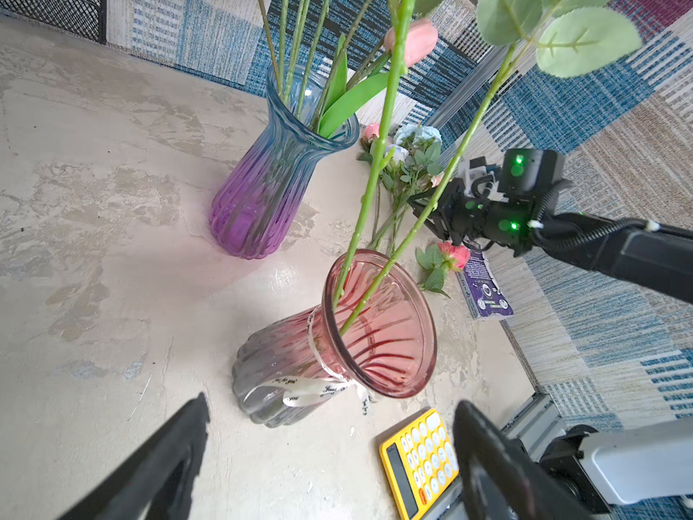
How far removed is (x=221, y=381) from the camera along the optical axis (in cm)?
32.1

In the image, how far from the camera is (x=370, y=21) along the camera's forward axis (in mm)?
581

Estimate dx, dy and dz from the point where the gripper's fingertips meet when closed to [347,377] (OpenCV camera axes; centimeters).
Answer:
(0.5, 3.4, 12.6)

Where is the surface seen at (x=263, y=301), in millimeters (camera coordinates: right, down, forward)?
(-115, 52, 394)

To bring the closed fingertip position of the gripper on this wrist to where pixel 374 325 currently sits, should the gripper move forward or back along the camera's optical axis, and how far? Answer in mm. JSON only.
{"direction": "forward", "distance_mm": 160}

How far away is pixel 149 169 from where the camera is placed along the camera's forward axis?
1.244 ft

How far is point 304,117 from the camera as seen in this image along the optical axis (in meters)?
0.291

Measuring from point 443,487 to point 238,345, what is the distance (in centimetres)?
33.6

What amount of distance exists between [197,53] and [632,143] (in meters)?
0.840

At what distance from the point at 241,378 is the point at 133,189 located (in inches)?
10.39

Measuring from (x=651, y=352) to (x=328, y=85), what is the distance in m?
0.739

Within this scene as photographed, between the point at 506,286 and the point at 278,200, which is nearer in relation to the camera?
the point at 278,200

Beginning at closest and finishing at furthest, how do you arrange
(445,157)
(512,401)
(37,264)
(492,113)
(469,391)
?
(37,264), (469,391), (512,401), (492,113), (445,157)

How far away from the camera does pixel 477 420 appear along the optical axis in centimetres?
8.8

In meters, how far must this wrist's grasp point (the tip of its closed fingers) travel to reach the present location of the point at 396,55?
0.139

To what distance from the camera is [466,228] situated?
47.0 centimetres

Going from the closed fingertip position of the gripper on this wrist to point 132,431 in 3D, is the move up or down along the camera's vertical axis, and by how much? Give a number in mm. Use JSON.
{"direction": "down", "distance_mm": 100}

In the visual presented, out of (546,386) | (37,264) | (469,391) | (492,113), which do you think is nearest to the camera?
(37,264)

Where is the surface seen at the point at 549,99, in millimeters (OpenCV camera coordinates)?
(465, -347, 685)

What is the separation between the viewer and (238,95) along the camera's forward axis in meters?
0.551

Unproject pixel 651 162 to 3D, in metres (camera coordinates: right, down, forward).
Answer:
(0.567, -0.170, 0.570)

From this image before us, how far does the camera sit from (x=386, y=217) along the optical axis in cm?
65.5

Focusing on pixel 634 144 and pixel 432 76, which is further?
pixel 432 76

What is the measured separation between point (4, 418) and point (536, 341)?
2.926 feet

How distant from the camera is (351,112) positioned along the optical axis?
28.9cm

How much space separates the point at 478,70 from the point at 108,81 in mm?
828

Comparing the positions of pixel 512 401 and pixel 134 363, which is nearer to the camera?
pixel 134 363
